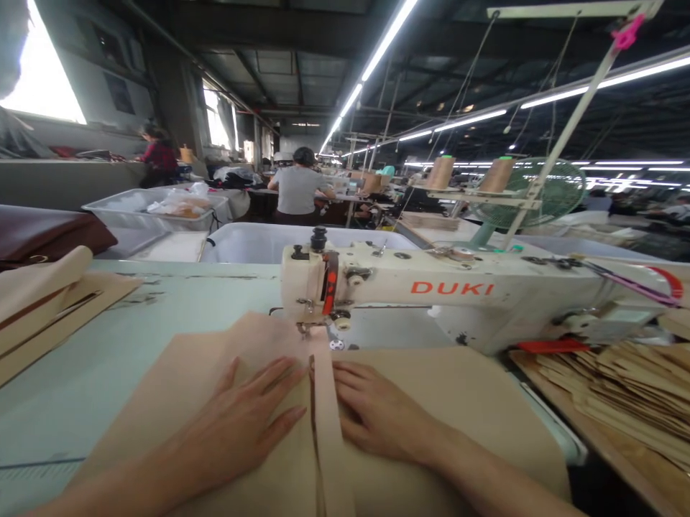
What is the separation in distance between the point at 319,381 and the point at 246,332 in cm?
15.9

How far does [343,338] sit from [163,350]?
27.0 centimetres

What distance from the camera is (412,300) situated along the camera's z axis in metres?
0.281

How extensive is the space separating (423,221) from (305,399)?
1.375 meters

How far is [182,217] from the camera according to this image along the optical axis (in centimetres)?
119.3

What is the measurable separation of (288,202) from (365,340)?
162.4cm

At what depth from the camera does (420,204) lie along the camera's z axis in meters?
1.571

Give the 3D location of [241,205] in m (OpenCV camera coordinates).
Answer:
(-0.832, -0.572, 1.730)

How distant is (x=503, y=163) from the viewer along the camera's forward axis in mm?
548

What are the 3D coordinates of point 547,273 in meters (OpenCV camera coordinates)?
(0.261, 0.025, 0.303)

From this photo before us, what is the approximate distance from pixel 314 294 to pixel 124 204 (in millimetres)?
1976

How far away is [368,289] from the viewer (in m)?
0.261

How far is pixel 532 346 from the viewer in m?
0.343

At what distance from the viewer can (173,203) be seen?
3.907 feet

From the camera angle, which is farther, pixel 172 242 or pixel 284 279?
pixel 172 242

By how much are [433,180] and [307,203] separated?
130.5 cm

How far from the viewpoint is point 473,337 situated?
385 mm

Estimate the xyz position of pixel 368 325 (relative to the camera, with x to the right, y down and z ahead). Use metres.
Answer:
(0.043, 0.168, 0.425)

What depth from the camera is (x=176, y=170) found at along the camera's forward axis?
3.203 metres
